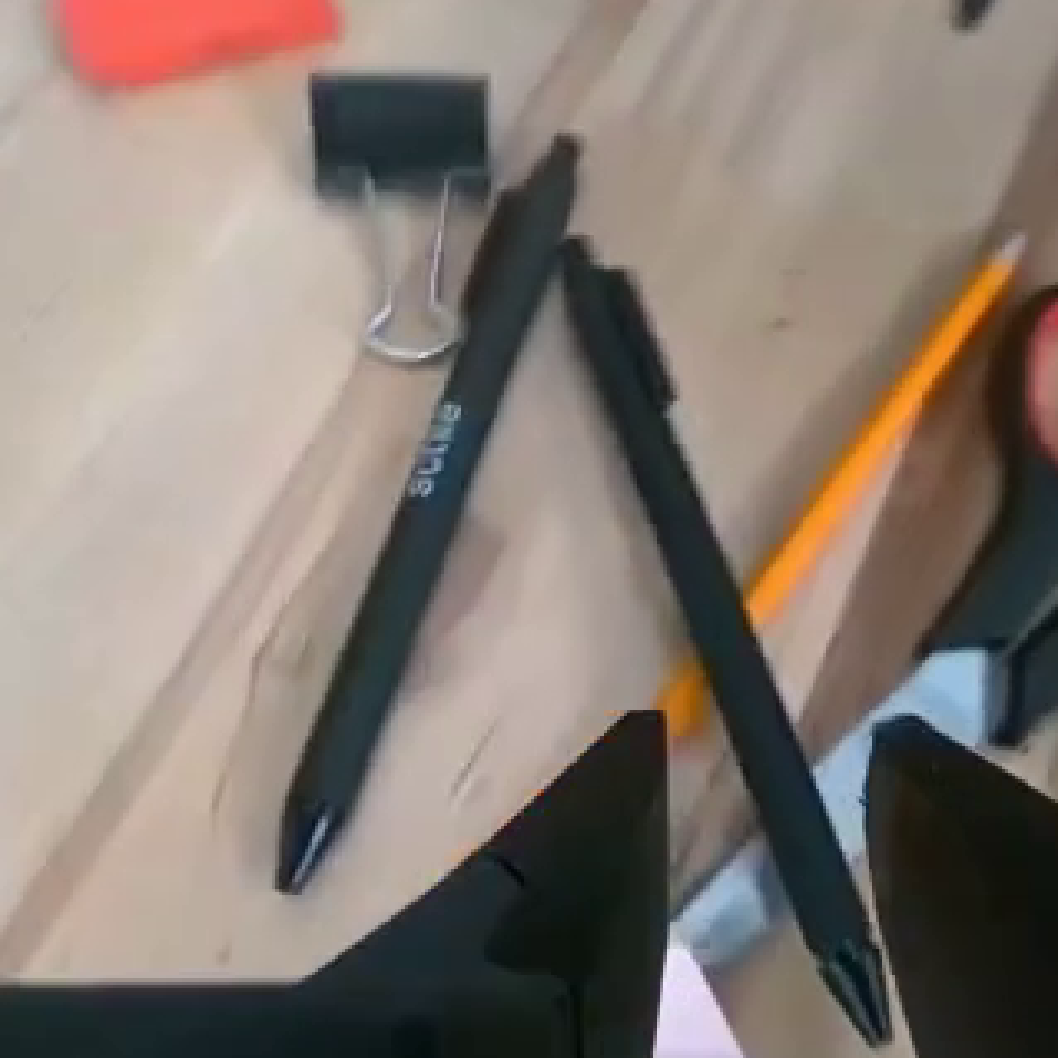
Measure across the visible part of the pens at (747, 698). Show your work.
Actual size ≈ 14.3 cm
Opposite edges: (579, 239), (875, 1045)
Apparent size = √((875 - 579)² + (1045 - 239)²) = 859 px
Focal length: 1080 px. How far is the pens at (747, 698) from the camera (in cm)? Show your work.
Depth = focal length × actual size / apparent size = 1080 × 14.3 / 859 = 18.0 cm
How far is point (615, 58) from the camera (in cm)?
22.4
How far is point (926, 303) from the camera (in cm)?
21.5
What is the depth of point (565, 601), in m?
0.179
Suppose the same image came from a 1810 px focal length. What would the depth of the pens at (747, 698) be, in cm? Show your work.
Depth = focal length × actual size / apparent size = 1810 × 14.3 / 859 = 30.1 cm
